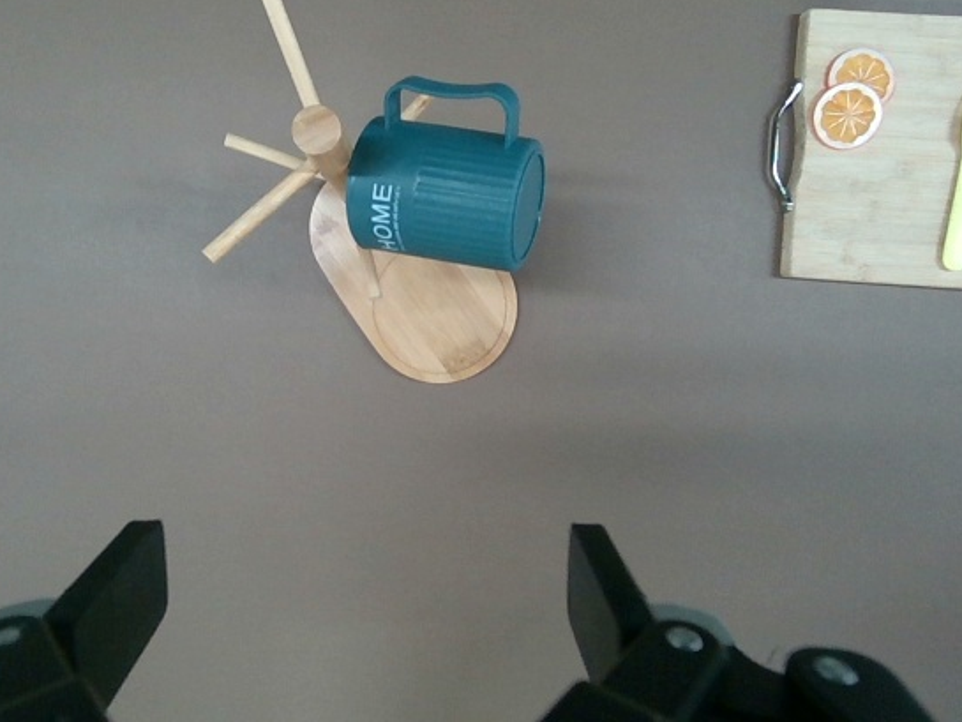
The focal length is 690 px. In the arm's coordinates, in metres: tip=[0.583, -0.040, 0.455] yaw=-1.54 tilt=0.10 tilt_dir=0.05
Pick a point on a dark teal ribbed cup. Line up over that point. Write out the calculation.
Dark teal ribbed cup: at (436, 191)
Spot straight below the gripper: (401, 380)
Gap right in the image ≈ 0.026 m
Gap up in the image ≈ 0.127 m
Image right, in the arm's axes = (cos(yaw), sin(yaw)) = (cos(-1.54), sin(-1.54)) = (0.031, -1.000)
Image up, in the arm's axes = (-sin(yaw), cos(yaw)) = (1.000, 0.031)
Move = gap right * image right + gap up * image up = 0.026 * (0.031, -1.000) + 0.127 * (1.000, 0.031) = (0.128, -0.022) m
Target = tip + move = (0.583, -0.040) + (0.128, -0.022) = (0.711, -0.062) m
Length of the move = sqrt(0.128^2 + (-0.022)^2) = 0.130 m
Already lined up (within 0.02 m)? 0.130 >= 0.02, so no
